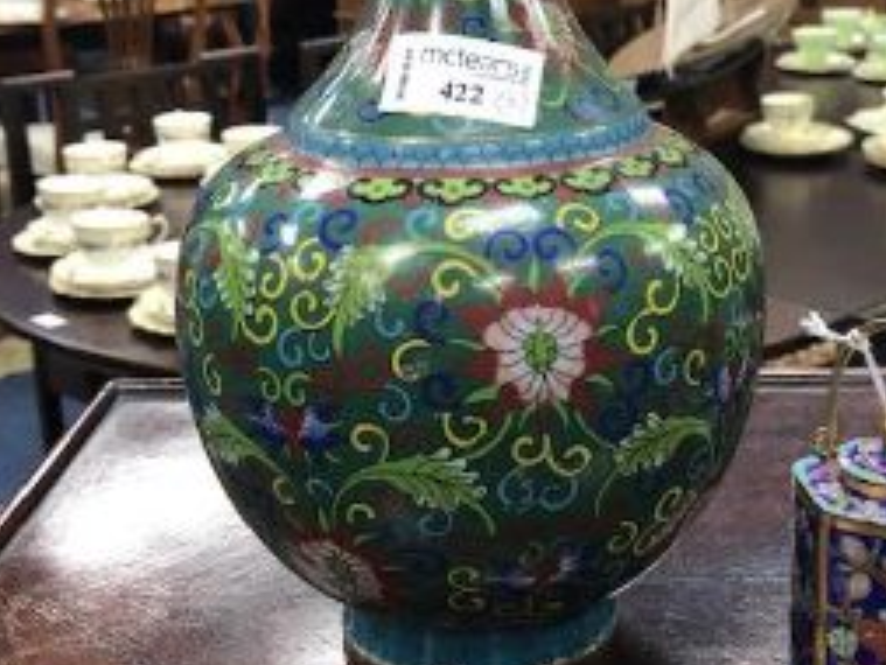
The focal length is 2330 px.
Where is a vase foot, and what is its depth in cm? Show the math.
Location: (474, 652)
Edge pixels: (348, 656), (607, 638)
Size in pixels = sqrt((607 - 348)**2 + (656 - 638)**2) = 260 px
Physical size ~ 7.5 cm
Depth = focal length * physical size / size in pixels = 2330 * 7.5 / 260 = 67.2 cm
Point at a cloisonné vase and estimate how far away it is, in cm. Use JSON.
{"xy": [464, 250], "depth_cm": 61.4}
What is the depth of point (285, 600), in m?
0.713
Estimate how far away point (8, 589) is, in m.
0.718
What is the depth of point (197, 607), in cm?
70.7
